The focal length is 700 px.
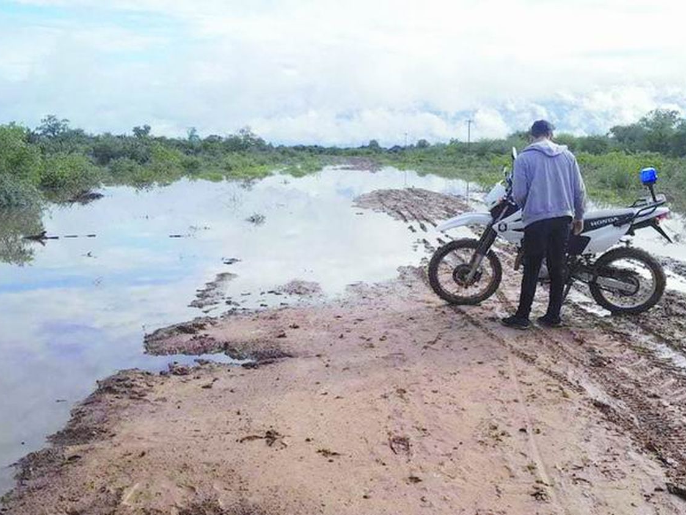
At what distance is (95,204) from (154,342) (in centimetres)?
1777

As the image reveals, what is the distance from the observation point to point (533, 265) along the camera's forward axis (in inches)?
250

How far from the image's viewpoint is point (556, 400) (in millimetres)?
4687

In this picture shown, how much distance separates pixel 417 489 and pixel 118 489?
1580 mm

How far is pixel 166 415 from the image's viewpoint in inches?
191

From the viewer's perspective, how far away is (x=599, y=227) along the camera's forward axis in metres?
6.76

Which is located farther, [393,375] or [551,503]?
[393,375]

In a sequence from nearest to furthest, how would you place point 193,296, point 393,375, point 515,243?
point 393,375 < point 515,243 < point 193,296

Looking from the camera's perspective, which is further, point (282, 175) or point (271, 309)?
point (282, 175)

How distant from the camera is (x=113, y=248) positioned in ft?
43.9

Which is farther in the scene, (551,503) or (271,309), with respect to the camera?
(271,309)

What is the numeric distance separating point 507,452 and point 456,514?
0.74 metres

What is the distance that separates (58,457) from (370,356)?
2490 mm

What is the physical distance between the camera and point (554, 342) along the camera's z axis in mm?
6008

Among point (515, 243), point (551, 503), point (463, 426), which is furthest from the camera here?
point (515, 243)

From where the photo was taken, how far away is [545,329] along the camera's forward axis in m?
6.40

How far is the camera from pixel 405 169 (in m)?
49.2

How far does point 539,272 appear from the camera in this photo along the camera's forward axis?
6.61 meters

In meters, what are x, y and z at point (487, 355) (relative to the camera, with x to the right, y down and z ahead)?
(1.19, 0.81, 5.71)

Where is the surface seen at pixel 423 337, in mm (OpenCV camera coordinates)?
(728, 729, 6318)

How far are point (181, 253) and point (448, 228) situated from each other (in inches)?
258

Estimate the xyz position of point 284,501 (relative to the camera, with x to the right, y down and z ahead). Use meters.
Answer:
(-0.29, 1.22, 3.52)

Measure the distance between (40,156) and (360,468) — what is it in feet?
90.2
